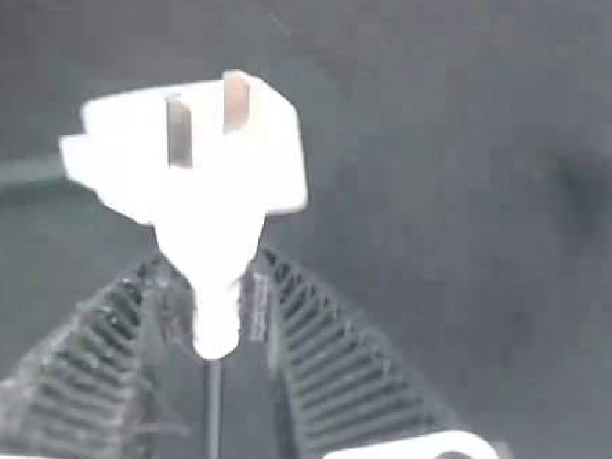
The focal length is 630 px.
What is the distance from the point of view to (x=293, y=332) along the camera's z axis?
105 mm

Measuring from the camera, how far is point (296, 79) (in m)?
0.188

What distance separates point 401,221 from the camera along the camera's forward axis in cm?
20.1

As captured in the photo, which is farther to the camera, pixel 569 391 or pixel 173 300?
pixel 569 391

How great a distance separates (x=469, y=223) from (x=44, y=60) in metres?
0.139

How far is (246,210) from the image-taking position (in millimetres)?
120

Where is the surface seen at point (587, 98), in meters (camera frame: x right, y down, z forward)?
(0.095, -0.044, 0.216)

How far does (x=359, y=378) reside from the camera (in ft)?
0.314

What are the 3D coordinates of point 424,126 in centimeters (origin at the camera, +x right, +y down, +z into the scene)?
(3.8, -3.3, 20.1)

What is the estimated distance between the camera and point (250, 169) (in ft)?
0.386

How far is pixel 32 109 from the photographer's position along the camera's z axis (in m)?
0.168

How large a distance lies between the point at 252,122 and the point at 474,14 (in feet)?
0.379

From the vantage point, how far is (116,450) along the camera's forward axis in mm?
81

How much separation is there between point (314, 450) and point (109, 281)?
0.360 feet

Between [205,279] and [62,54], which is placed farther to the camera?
[62,54]

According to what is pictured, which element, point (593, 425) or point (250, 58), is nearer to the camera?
point (250, 58)

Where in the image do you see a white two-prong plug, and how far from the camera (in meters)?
(189, 169), 0.117 meters
